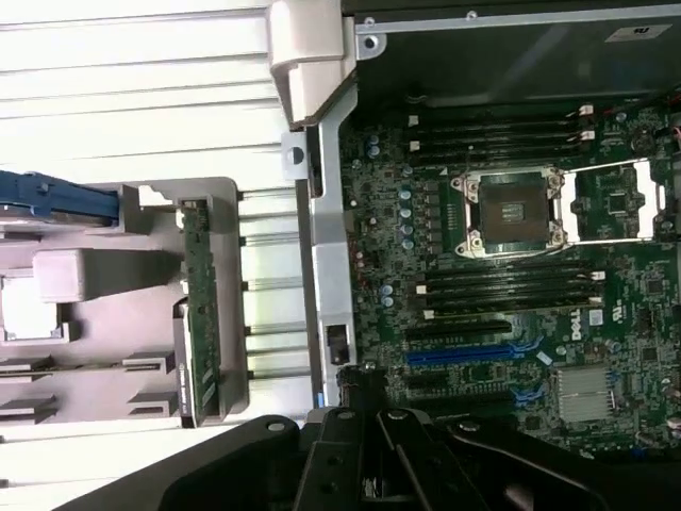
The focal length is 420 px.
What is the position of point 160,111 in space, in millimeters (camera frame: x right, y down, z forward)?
(-157, -131, 364)

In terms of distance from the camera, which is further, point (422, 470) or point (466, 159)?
point (466, 159)

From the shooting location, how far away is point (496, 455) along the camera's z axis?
0.093 m

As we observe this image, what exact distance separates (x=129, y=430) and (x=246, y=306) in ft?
0.508

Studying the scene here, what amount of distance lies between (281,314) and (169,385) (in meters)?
0.114

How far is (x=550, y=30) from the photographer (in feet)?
0.705

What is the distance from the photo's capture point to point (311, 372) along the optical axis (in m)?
0.357

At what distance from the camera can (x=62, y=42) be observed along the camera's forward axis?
362mm

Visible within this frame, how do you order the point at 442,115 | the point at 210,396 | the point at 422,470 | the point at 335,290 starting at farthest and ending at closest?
the point at 442,115 > the point at 210,396 > the point at 335,290 > the point at 422,470

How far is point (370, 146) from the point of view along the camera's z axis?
13.69 inches

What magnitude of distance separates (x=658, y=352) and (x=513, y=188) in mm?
191

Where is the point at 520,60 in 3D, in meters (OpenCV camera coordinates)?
(0.117, -0.129, 0.267)

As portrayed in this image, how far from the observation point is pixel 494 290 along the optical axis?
1.159 feet

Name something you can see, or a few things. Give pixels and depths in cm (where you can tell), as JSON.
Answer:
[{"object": "tray", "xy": [213, 192]}, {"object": "gpu", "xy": [200, 303], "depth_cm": 30.7}]

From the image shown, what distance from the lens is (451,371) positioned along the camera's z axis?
1.170 feet

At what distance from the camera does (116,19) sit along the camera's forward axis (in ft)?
1.185

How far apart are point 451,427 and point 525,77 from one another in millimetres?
283

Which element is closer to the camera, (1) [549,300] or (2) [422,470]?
(2) [422,470]
